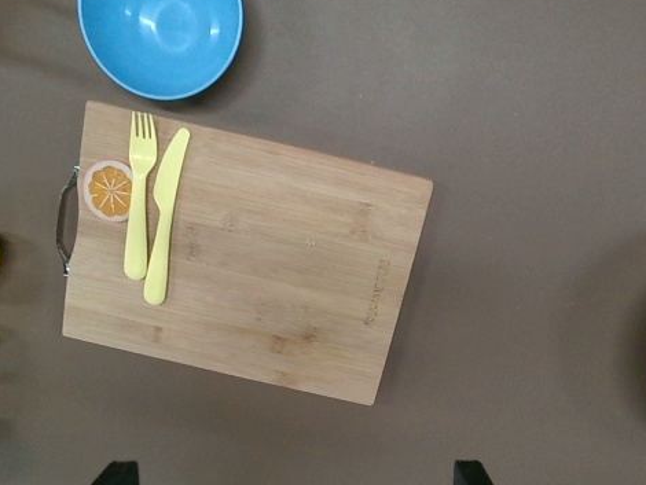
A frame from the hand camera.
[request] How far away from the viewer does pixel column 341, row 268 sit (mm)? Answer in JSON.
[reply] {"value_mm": 517}
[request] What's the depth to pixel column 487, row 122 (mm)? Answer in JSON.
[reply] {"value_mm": 497}
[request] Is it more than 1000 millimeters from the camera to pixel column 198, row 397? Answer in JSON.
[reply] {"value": false}
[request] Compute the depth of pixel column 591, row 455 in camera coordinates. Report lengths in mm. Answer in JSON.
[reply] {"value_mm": 555}
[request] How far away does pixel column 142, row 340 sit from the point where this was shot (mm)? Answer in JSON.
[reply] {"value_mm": 540}
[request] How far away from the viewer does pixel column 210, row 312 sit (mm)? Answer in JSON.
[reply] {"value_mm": 531}
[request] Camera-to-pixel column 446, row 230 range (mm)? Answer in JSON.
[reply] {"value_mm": 518}
